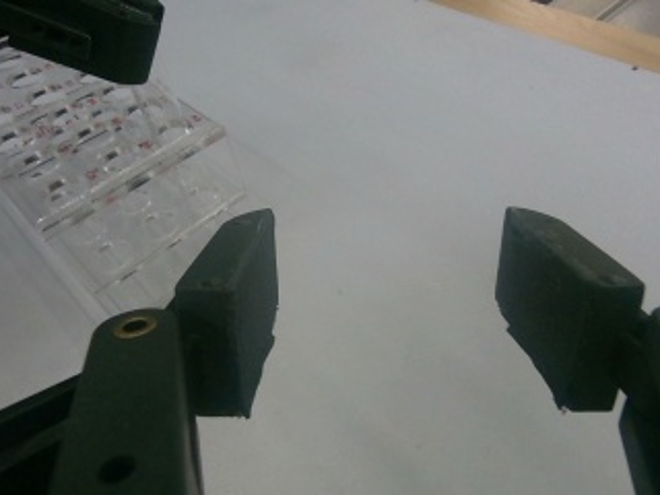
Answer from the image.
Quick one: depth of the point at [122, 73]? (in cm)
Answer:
15.9 cm.
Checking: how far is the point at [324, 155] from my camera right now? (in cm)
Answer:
28.1 cm.
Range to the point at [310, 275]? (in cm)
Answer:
22.5 cm.
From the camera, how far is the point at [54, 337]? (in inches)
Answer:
8.5 in.
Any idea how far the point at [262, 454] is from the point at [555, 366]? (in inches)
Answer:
5.1 in.
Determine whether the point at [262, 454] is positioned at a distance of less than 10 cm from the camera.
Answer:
No.
